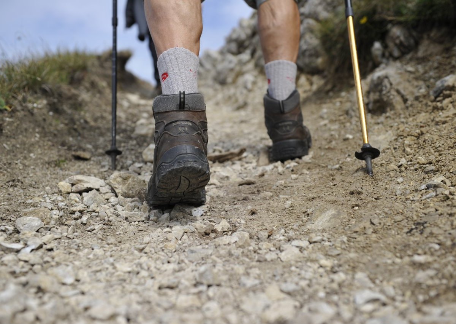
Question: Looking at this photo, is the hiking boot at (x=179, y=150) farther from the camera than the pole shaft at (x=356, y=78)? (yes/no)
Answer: no

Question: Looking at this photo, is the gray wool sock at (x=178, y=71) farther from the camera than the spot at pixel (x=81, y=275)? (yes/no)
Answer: yes

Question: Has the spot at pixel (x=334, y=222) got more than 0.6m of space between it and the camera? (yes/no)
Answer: yes

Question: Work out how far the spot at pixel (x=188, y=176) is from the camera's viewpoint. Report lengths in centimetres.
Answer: It's roughly 106.2cm from the lens.

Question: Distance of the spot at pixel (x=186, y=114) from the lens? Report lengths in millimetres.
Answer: Its depth is about 1112mm.

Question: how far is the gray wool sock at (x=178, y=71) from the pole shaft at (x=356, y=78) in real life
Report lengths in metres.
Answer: Best guess: 0.462m.

